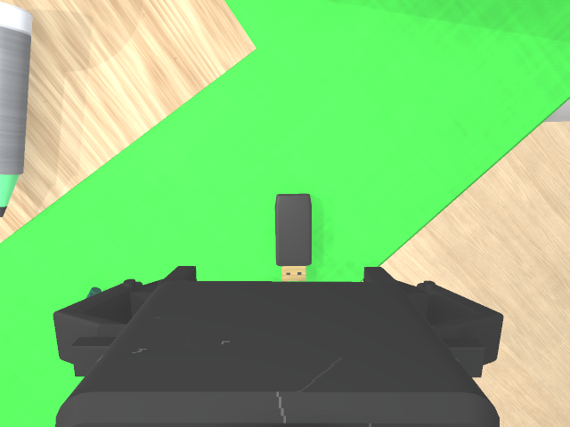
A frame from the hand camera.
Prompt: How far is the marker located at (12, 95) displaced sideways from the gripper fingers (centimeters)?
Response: left by 12.5

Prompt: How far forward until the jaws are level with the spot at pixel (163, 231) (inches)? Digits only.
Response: 1.2

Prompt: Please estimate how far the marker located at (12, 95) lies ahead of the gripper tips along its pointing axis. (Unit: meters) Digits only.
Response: 0.015

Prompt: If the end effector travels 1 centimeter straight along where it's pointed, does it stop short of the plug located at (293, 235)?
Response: yep

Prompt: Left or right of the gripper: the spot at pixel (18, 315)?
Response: left

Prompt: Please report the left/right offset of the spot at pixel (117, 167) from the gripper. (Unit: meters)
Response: left by 0.087

